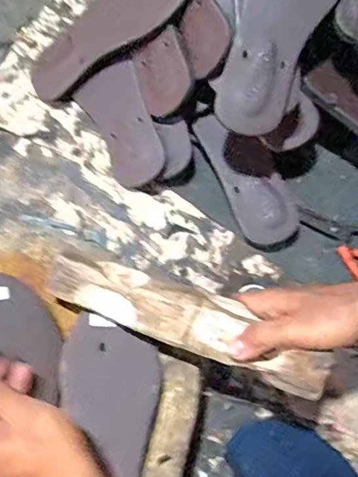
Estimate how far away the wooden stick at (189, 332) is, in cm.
44.0
